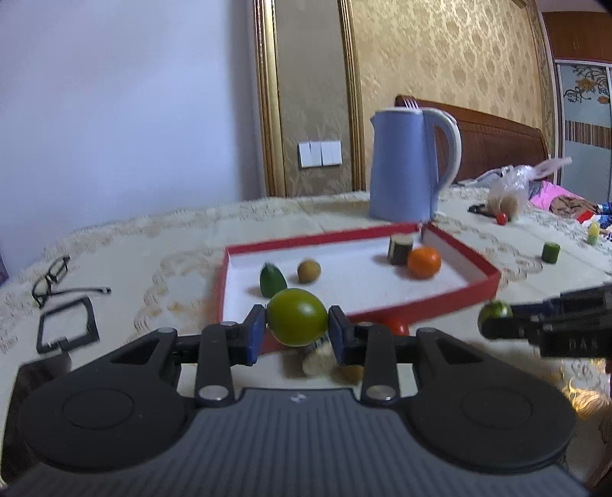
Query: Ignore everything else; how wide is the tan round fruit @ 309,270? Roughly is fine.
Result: 3cm
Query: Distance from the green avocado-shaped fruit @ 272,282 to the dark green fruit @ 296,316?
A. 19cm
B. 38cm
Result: A
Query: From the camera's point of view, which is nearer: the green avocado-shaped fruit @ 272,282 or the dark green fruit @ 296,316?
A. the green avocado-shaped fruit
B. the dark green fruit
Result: B
